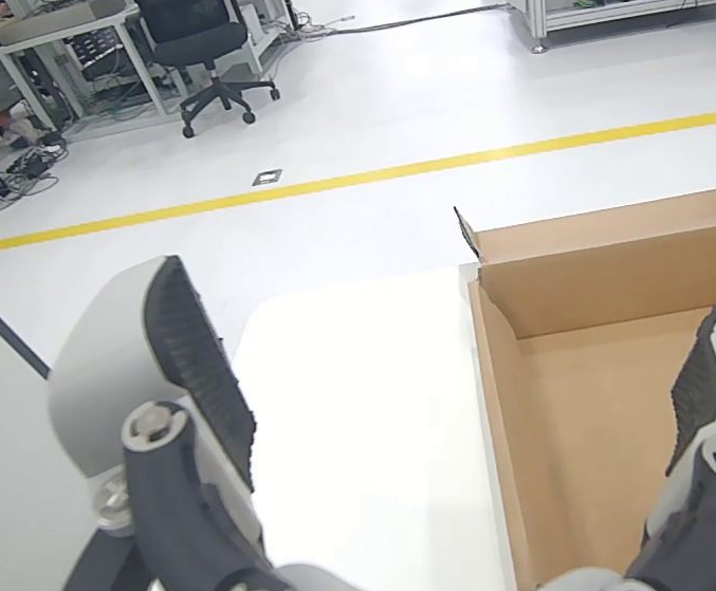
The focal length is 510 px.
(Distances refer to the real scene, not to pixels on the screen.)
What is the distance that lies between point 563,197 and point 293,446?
5.117 ft

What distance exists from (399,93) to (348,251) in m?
1.35

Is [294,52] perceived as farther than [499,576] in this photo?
Yes

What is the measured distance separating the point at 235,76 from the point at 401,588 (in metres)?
3.60

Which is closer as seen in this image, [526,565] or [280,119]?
[526,565]

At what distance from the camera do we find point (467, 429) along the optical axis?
35.0 cm

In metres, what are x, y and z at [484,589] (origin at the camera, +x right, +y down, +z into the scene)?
(0.070, 0.165, 0.276)

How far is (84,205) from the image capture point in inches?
103.93

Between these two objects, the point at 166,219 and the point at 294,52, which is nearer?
the point at 166,219

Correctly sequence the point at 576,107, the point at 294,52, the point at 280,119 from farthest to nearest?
the point at 294,52
the point at 280,119
the point at 576,107

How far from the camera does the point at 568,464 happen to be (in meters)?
0.30

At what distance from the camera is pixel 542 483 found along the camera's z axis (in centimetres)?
26.9

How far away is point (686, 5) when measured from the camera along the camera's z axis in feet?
7.85

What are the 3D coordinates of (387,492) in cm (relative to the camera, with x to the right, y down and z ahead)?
(2.0, 12.9, 33.5)

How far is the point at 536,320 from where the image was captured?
1.234 ft

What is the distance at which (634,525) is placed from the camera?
0.859 feet

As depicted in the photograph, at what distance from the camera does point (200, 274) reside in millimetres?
1928

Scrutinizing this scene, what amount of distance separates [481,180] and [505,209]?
0.23m

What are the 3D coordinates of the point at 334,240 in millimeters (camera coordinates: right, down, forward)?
(-80, -197, 1850)

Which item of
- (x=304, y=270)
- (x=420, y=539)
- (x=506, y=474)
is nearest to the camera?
(x=506, y=474)

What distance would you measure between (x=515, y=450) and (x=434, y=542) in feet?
0.30

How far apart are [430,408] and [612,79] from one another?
244.5 centimetres

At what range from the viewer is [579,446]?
30.6 cm
